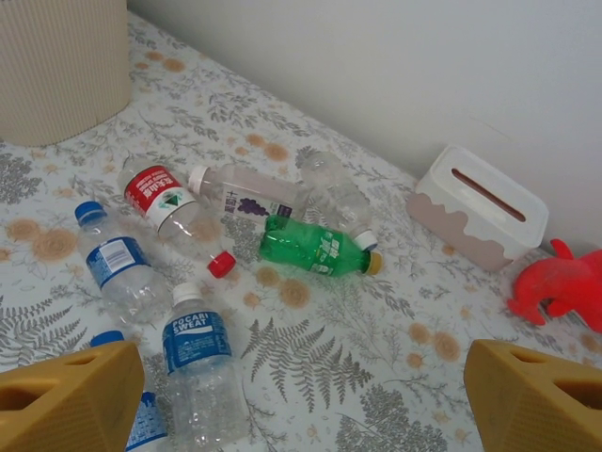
Left/right direction to push the green bottle at (314, 249) to the blue-capped bottle at (134, 291): left.
The way the blue cap at (87, 207) must go, vertically in the frame, to land at the blue-capped bottle at (134, 291) is down.
Measured along the camera's axes, the move that sends the blue cap at (87, 207) to where the green bottle at (314, 249) is comes to 0.262 m right, 0.050 m down and 0.035 m forward.
